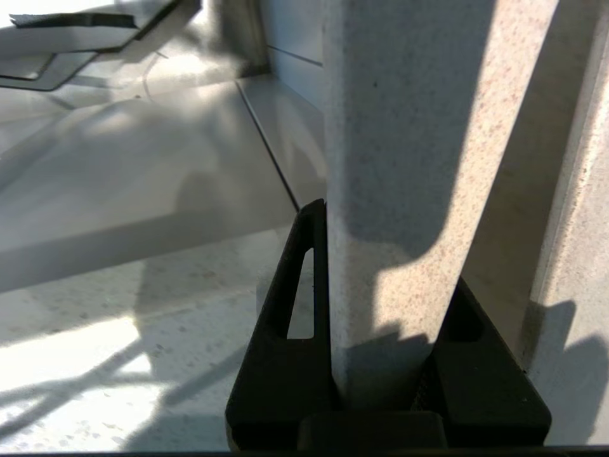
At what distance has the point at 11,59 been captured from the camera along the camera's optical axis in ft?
2.009

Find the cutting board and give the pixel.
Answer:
(394, 190)

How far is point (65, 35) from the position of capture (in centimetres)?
57.9

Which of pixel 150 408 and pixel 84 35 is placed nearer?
pixel 150 408

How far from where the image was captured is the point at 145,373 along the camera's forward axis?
145 mm

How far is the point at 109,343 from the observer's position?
13.9 centimetres

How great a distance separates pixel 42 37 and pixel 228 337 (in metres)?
0.630

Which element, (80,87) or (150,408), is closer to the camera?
(150,408)

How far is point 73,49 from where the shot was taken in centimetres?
60.5

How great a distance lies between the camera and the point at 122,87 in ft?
2.451

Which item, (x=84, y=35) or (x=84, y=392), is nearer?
(x=84, y=392)

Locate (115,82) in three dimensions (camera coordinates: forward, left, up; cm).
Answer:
(74.5, 34.0, 26.3)

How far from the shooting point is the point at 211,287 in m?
0.146

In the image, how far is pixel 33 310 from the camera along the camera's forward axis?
0.150m

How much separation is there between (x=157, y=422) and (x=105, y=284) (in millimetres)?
56

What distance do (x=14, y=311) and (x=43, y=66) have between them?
2.068 ft

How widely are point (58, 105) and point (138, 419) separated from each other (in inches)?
29.56

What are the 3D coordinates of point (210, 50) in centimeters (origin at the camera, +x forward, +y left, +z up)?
(77.5, 17.6, 33.6)
